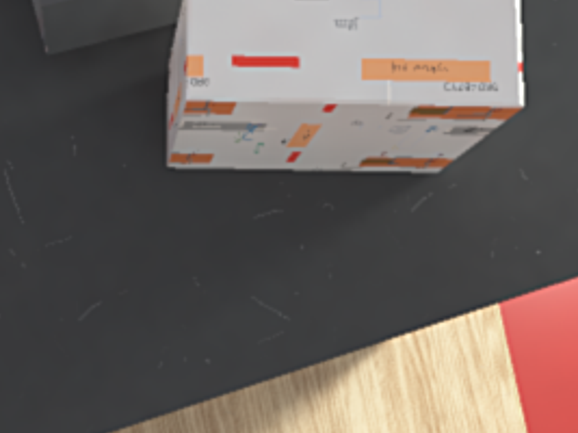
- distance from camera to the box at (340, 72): 320 mm
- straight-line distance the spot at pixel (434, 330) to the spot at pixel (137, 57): 520 mm
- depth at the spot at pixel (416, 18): 323 mm
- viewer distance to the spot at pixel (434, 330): 892 mm
